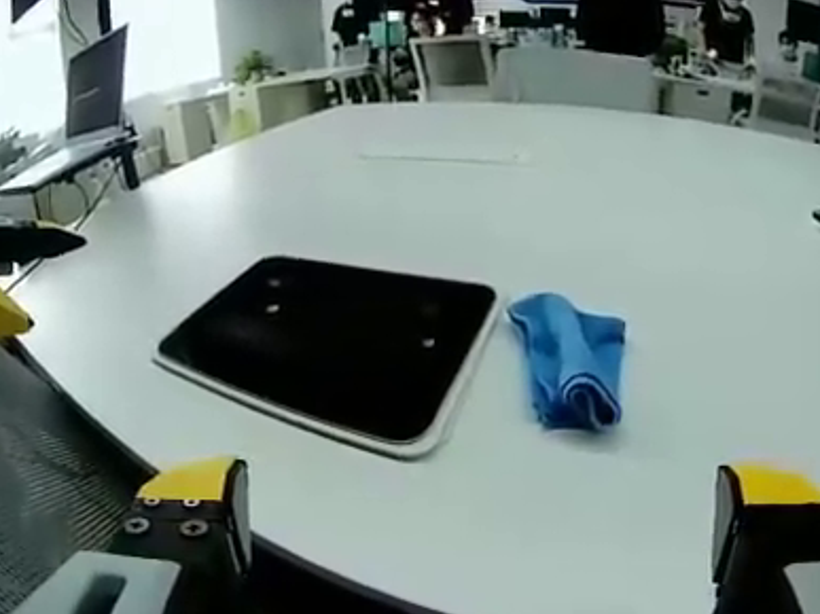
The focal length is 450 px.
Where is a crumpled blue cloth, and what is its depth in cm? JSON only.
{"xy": [573, 358], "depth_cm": 21.9}
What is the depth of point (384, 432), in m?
0.215
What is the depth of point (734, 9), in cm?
310.7
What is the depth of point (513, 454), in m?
0.206
